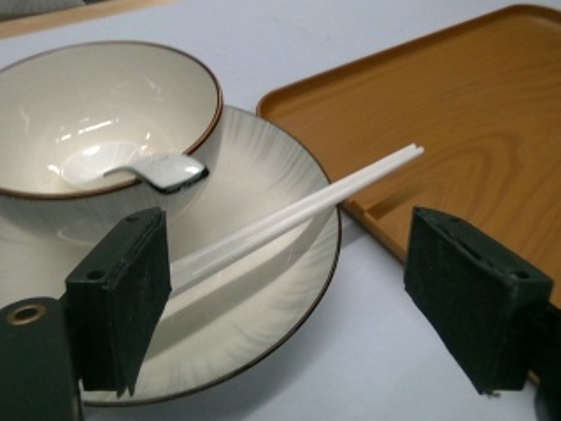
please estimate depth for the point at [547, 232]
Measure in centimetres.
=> 22.4 centimetres
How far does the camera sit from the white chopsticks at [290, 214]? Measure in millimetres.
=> 174 millimetres
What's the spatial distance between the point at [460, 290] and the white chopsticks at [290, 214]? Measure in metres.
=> 0.100 metres
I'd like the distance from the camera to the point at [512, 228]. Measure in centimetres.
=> 22.4 centimetres
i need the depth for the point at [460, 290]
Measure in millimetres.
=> 81 millimetres
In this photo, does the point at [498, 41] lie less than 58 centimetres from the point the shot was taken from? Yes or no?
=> Yes
